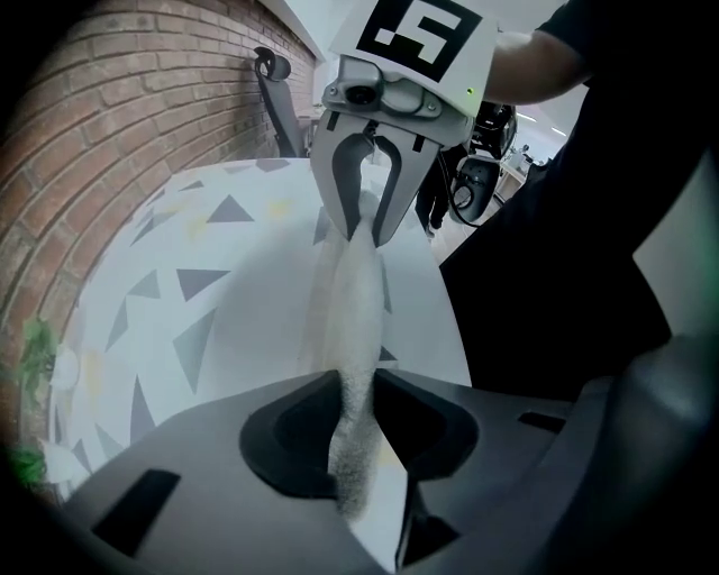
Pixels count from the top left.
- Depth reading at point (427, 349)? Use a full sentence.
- From the lens, point (427, 349) is about 14.6 cm away.
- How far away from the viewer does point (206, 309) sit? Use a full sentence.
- In this image, the depth of point (206, 309) is roughly 13.3 cm.
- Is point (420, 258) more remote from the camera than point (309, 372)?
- Yes.
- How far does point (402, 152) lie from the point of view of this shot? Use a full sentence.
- The distance from the camera to point (402, 152) is 10.2 cm.
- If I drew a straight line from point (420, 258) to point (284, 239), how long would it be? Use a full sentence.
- The segment joining point (420, 258) and point (284, 239) has a length of 17.1 cm.
